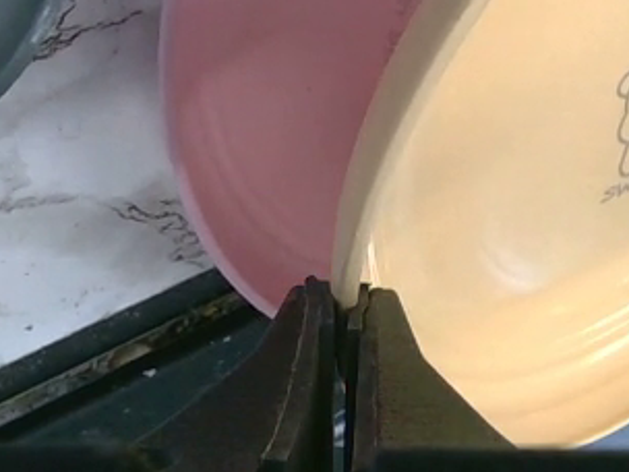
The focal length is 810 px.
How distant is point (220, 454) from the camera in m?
0.07

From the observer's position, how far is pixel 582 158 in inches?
7.11

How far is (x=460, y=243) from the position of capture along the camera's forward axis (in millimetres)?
175

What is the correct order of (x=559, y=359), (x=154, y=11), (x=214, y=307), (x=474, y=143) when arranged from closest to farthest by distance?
1. (x=474, y=143)
2. (x=154, y=11)
3. (x=559, y=359)
4. (x=214, y=307)

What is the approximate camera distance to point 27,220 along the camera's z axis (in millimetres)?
209

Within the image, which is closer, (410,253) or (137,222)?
(410,253)

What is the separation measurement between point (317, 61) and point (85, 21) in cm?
6.1

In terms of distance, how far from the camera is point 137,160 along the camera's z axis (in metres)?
0.21

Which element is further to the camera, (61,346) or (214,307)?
(214,307)

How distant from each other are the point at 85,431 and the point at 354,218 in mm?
162

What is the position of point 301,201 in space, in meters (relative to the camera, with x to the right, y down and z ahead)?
(-0.004, -0.010, 0.237)

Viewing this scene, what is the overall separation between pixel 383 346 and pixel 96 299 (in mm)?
140

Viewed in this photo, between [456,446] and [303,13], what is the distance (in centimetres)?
15.6

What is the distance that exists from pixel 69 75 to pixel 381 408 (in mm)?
138

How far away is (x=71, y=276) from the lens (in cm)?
22.3

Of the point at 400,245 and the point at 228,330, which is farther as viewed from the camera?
the point at 228,330

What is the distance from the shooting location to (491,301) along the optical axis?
19.5 cm

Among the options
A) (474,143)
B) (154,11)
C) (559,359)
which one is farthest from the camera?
(559,359)

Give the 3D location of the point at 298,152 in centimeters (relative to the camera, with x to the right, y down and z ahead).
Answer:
(-0.4, -2.4, 23.1)

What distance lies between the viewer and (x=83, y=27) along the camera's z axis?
19.2 centimetres

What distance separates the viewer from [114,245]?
224 mm

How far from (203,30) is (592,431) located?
0.501 feet

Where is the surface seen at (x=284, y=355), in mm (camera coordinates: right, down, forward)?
(-4, 15, 106)
